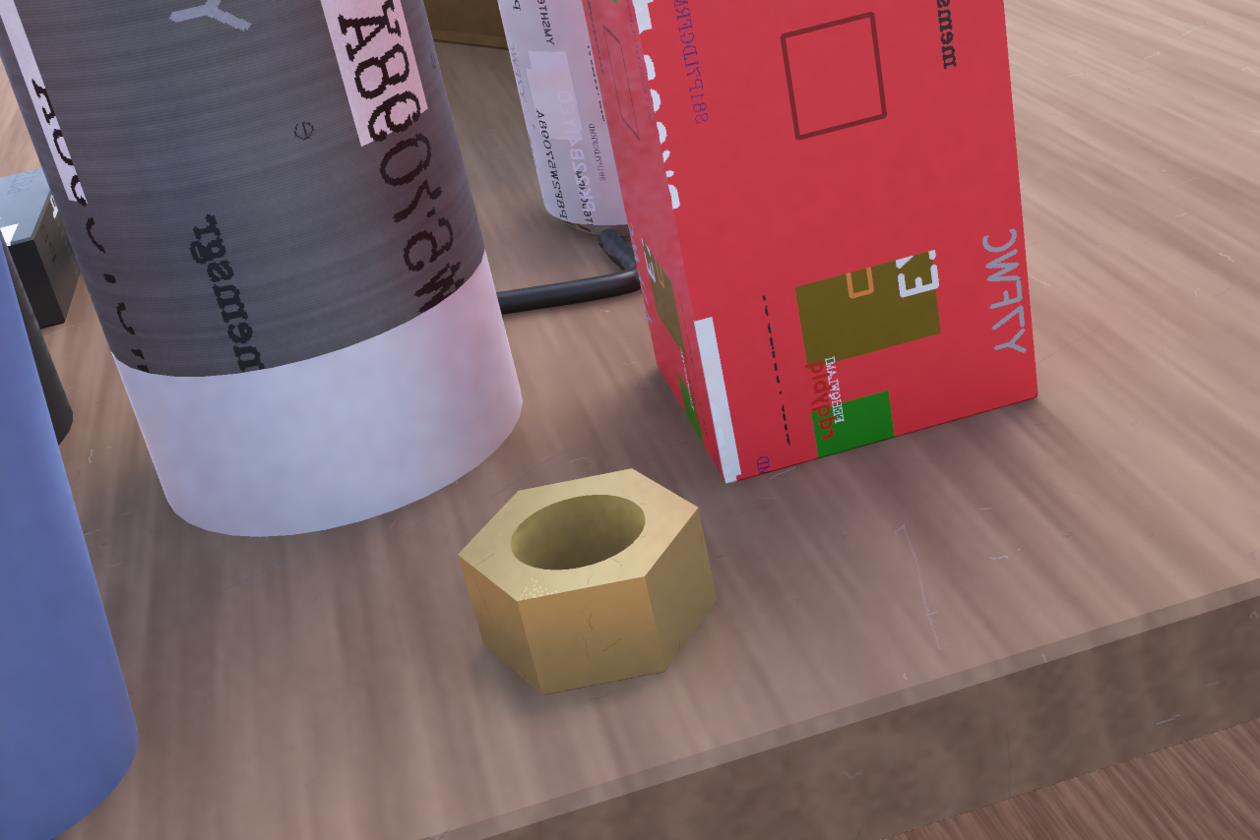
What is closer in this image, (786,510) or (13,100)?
(786,510)

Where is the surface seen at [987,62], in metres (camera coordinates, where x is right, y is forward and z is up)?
(0.068, 0.313, 0.068)

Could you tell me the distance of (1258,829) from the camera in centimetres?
121.1

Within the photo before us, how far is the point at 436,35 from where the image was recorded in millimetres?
737

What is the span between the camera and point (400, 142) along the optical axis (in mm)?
337

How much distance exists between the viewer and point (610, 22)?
0.325 metres

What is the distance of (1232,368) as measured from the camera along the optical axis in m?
0.343

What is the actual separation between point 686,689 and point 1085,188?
8.93 inches

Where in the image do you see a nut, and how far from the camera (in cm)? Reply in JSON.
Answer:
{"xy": [598, 602], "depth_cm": 28.0}

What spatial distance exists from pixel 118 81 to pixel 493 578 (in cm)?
12.1

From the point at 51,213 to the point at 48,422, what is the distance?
27.7 cm

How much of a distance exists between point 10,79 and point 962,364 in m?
0.204

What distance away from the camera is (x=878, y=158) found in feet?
1.039

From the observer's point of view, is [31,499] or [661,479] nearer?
[31,499]

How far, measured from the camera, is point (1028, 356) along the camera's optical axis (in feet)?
1.123

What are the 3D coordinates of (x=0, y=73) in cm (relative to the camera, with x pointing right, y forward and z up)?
(-33.5, 87.2, 18.5)

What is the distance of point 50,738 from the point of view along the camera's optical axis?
0.273 m

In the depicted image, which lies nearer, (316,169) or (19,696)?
(19,696)
